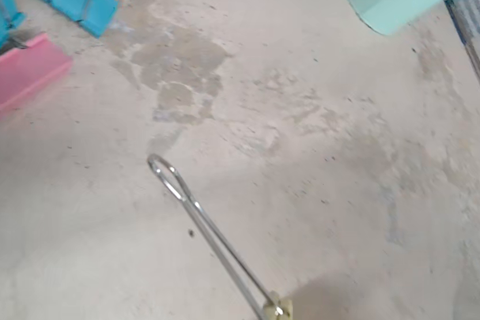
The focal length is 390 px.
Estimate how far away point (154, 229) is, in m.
0.243
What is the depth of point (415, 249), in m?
0.382
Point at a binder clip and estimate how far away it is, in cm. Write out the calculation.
Location: (21, 72)
Endpoints: (7, 52), (33, 97)
Size in the image = sqrt((33 - 7)^2 + (97 - 52)^2) = 52 px
Physical size ≈ 2.7 cm
Distance from the camera = focal length * physical size / size in the image = 390 * 2.7 / 52 = 20.2 cm
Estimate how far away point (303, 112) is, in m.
0.349
